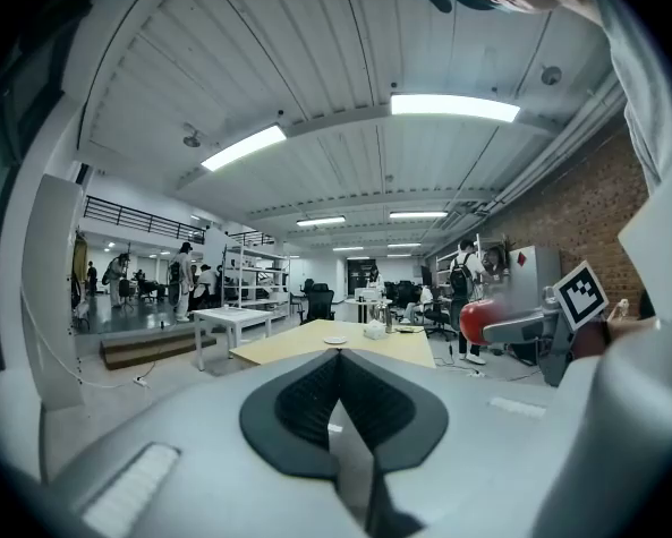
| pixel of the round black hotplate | can't see any round black hotplate |
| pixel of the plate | 336,341 |
